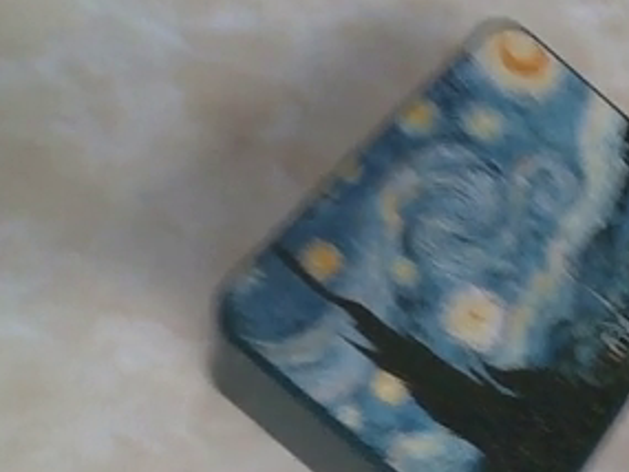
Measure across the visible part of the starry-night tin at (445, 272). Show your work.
Real size ≈ 12.7 cm
Endpoints: (334, 175), (615, 419)
Size in the image = √((615 - 334)² + (419 - 175)²) = 372 px
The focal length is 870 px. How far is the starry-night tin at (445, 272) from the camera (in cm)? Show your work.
Distance from the camera = focal length · real size / size in the image = 870 · 12.7 / 372 = 29.7 cm
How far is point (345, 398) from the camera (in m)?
0.27
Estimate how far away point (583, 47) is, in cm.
44.6
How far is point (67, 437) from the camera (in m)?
0.32
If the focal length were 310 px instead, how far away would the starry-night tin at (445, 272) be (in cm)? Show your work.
Distance from the camera = focal length · real size / size in the image = 310 · 12.7 / 372 = 10.6 cm
